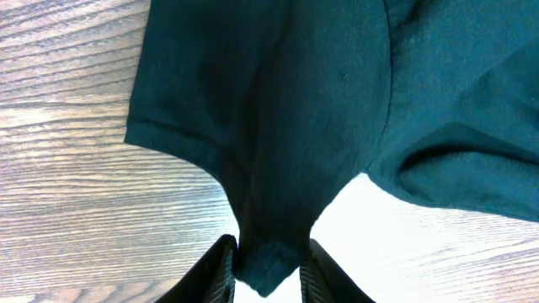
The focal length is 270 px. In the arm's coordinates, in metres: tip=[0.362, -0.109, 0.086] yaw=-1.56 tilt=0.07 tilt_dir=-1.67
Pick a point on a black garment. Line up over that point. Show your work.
Black garment: pixel (300, 93)
Spot straight below the gripper: (262, 177)
Gap right in the image: about 0.020 m
Gap up in the image: about 0.037 m
Image right, in the arm's axes = (cos(yaw), sin(yaw)) = (cos(-1.56), sin(-1.56)) = (0.011, -1.000)
Image up, in the arm's axes = (-sin(yaw), cos(yaw)) = (1.000, 0.011)
Move = gap right * image right + gap up * image up = 0.020 * (0.011, -1.000) + 0.037 * (1.000, 0.011) = (0.037, -0.020) m
New position = tip + move = (0.362, -0.109) + (0.037, -0.020) = (0.399, -0.129) m
Distance to move = sqrt(0.037^2 + (-0.020)^2) = 0.042 m
Already lined up (within 0.02 m)? 0.042 >= 0.02, so no
